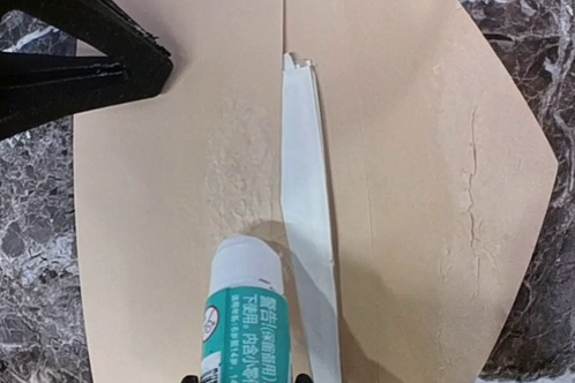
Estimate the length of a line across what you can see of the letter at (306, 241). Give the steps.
True span ≈ 1.4 cm
Edge pixels: (288, 243), (332, 239)
Apparent span = √((332 − 288)² + (243 − 239)²) = 44 px
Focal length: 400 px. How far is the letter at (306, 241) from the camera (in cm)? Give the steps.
Distance from the camera = focal length × true span ÷ apparent span = 400 × 1.4 ÷ 44 = 12.7 cm
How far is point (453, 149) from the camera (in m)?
0.110
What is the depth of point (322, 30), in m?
0.124
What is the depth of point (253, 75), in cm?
12.9
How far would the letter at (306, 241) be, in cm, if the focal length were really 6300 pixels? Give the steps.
Distance from the camera = focal length × true span ÷ apparent span = 6300 × 1.4 ÷ 44 = 200.5 cm
